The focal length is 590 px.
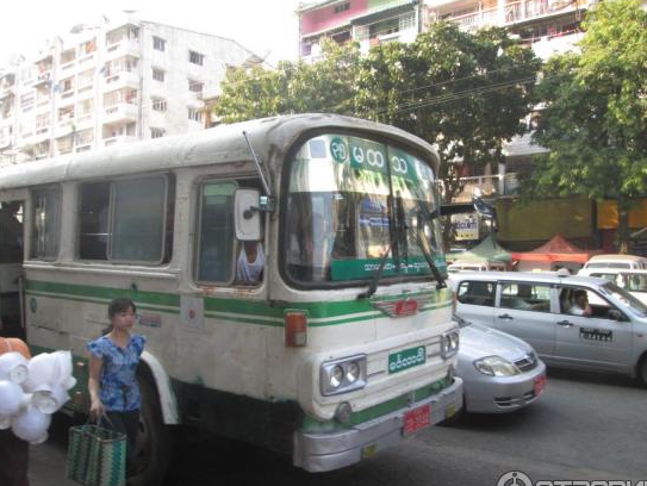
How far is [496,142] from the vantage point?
22.1m

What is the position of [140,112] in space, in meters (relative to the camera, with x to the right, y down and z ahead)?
(-14.08, -10.00, 45.11)

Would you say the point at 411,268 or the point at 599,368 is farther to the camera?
the point at 599,368

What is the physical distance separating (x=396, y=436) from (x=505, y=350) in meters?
2.87

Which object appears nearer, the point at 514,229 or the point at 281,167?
the point at 281,167

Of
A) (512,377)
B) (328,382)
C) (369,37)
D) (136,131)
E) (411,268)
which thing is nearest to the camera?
(328,382)

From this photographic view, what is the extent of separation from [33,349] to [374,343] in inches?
143

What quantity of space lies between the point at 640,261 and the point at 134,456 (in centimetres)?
1593

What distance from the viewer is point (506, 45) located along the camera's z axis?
2187cm

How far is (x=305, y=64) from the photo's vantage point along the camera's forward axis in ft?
74.0

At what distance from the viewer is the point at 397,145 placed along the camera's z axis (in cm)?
457

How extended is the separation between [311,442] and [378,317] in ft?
3.18

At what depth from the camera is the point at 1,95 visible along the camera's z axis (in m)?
61.3

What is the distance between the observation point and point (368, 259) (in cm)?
405

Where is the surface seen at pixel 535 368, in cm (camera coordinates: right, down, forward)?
(232, 137, 643)

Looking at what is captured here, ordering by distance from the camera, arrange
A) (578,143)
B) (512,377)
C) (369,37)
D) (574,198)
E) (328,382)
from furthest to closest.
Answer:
(369,37) → (574,198) → (578,143) → (512,377) → (328,382)

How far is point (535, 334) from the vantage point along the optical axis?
8522 mm

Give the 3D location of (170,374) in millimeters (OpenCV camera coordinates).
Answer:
(-1118, 965, 4281)

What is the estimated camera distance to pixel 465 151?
22.0 m

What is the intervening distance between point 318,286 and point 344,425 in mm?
894

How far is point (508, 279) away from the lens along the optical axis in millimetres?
8954

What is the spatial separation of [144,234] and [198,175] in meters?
0.76

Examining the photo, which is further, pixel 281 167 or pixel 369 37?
pixel 369 37
